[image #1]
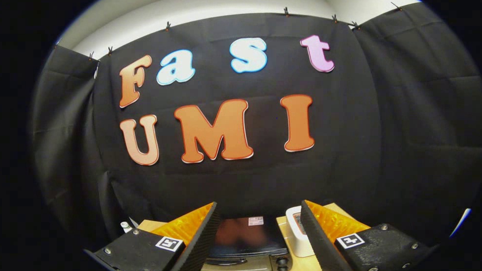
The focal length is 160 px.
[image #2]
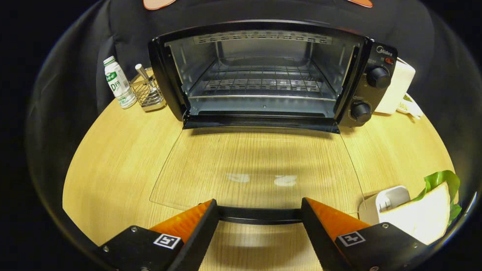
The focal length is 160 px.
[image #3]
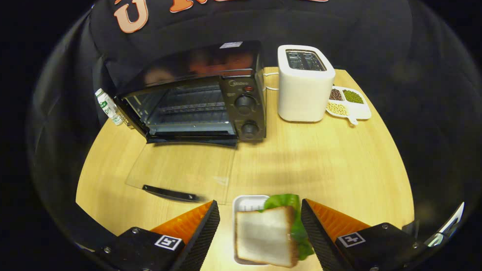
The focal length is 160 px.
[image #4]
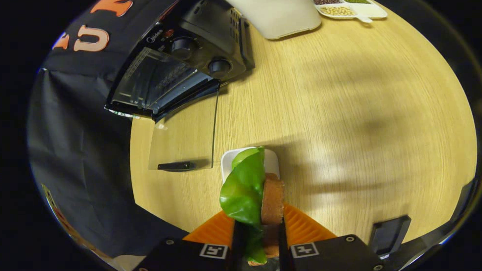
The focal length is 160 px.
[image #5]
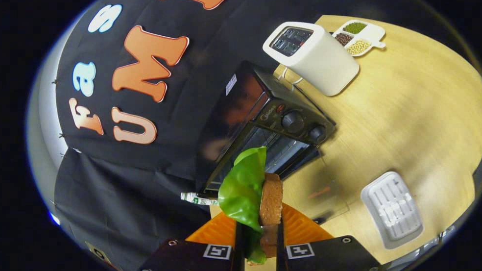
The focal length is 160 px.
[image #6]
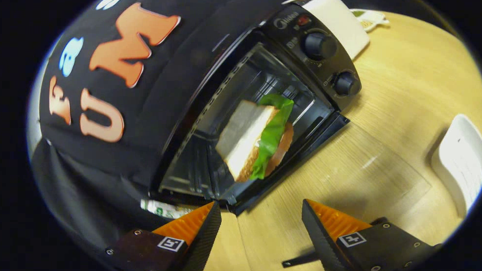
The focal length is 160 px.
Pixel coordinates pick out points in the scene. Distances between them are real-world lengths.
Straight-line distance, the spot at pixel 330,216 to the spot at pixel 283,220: six inches.
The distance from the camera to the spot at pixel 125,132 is twenty-five inches.
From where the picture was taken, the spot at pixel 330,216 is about four inches away.
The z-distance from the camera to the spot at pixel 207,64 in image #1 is twenty-nine inches.
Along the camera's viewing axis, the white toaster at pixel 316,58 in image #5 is nine inches out.
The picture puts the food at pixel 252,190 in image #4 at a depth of four inches.
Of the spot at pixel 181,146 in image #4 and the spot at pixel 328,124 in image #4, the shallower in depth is the spot at pixel 328,124 in image #4.
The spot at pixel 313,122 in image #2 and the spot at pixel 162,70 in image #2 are nine inches apart.
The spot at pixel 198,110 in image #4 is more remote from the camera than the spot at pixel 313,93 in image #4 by five inches.
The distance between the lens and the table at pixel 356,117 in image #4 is seven inches.
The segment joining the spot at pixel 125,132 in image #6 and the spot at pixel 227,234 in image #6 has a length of twenty-seven inches.
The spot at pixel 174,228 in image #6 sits three inches from the camera.
